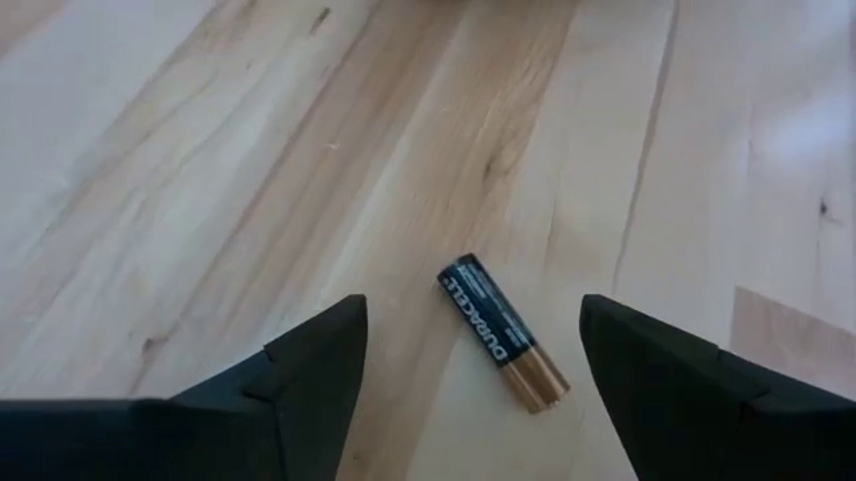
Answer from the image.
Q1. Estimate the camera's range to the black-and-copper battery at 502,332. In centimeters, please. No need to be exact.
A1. About 12 cm from the camera.

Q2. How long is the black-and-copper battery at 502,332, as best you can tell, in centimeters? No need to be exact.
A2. 5 cm, roughly.

